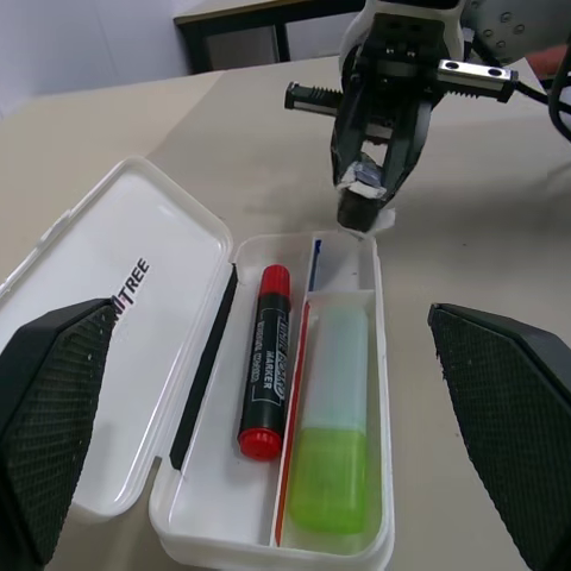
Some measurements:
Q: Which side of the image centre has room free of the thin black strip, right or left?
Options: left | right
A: right
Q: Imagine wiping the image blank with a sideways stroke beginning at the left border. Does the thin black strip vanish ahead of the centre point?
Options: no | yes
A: yes
